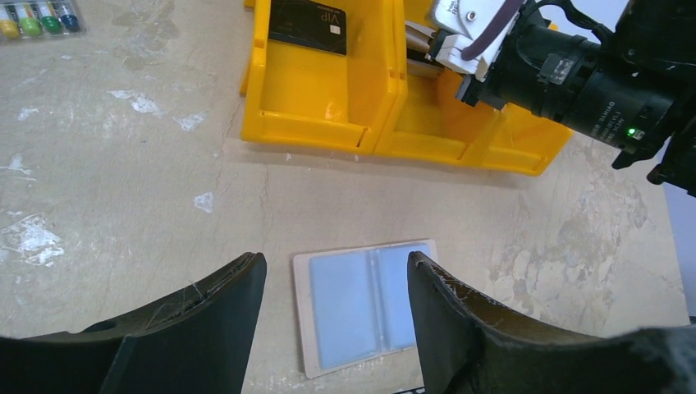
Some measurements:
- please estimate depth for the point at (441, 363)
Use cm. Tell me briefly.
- In this image, the depth of the point at (441, 363) is roughly 9.4 cm.
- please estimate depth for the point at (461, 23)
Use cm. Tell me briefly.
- In this image, the depth of the point at (461, 23) is roughly 19.7 cm.
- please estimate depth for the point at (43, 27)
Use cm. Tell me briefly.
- In this image, the depth of the point at (43, 27) is roughly 25.9 cm.
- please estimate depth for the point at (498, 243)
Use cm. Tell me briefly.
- In this image, the depth of the point at (498, 243) is roughly 42.7 cm.
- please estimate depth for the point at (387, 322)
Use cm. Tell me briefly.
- In this image, the depth of the point at (387, 322) is roughly 33.7 cm.
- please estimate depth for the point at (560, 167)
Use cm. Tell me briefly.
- In this image, the depth of the point at (560, 167) is roughly 50.7 cm.
